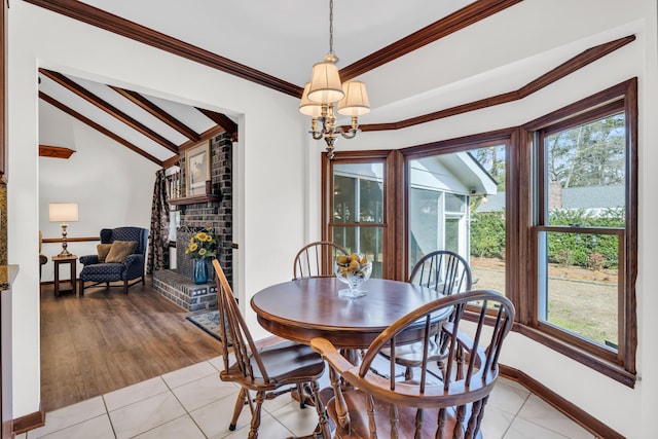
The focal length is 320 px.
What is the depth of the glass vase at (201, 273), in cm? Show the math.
Edges: (200, 259), (200, 284)
Actual size ≈ 36.0 cm
Size in pixels = 284 - 259 = 25 px
Distance = focal length * actual size / size in pixels = 320 * 36.0 / 25 = 460.8 cm
